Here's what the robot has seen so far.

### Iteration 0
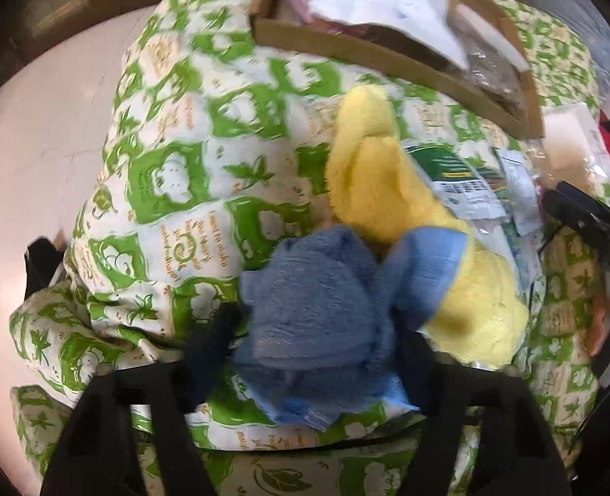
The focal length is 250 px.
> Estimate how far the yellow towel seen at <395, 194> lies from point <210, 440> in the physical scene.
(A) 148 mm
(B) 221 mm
(A)

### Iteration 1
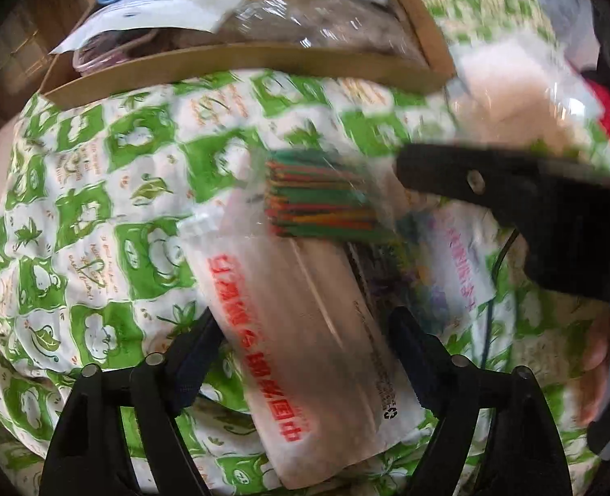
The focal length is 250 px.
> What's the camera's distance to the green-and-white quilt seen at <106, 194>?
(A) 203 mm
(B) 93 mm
(B)
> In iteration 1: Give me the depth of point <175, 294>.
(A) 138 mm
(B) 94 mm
(B)
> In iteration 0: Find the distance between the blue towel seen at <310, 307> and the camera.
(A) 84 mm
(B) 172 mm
(A)
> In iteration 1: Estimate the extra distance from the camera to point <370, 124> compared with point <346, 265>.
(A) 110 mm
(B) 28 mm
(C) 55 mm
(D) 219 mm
(B)
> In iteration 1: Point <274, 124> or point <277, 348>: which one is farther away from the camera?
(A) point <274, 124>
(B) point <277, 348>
(A)
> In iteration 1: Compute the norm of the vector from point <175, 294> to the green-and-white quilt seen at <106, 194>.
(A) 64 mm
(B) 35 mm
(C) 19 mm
(A)
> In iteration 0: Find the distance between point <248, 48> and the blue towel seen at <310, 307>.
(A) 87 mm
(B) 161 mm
(B)
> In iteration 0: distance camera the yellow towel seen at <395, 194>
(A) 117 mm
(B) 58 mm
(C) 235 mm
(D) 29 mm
(A)
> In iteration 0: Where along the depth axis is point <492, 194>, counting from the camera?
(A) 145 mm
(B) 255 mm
(A)
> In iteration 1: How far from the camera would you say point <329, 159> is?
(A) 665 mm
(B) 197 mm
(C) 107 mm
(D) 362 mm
(C)
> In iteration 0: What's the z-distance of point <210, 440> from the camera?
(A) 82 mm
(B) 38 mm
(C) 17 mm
(A)
